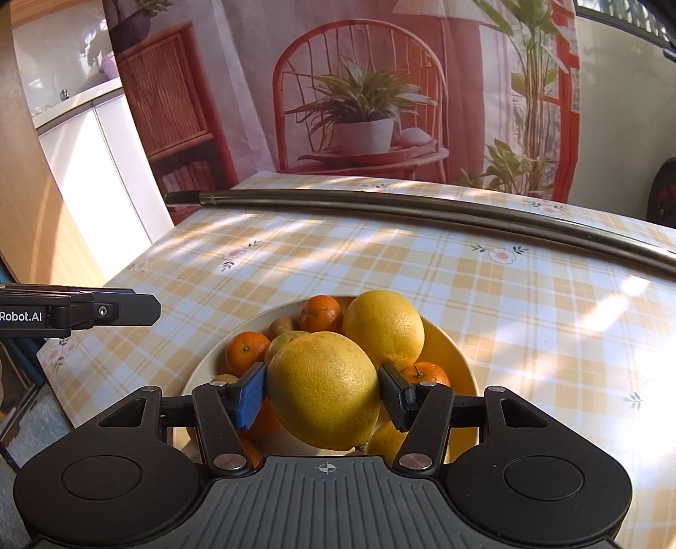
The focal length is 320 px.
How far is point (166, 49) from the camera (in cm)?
46.9
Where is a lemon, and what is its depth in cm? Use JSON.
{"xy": [322, 382], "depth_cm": 11.4}
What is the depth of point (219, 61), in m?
0.521
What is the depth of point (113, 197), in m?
1.025
